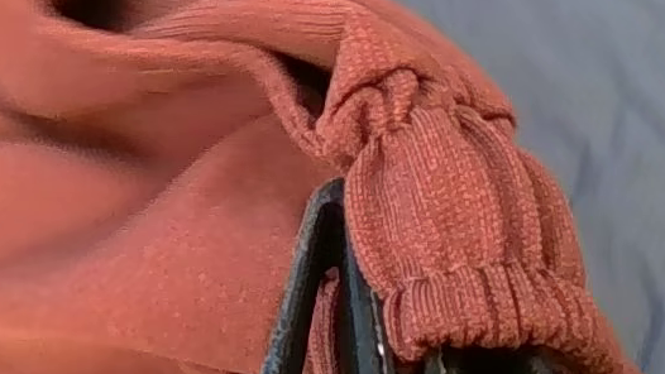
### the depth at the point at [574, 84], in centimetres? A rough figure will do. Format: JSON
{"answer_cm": 54}

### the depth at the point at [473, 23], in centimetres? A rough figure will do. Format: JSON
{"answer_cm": 59}

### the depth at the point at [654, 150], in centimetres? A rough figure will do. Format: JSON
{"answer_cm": 50}

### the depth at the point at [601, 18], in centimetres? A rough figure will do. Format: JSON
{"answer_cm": 56}

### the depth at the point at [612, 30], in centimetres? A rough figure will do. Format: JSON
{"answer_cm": 55}

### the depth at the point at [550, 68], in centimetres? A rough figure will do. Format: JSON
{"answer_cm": 55}

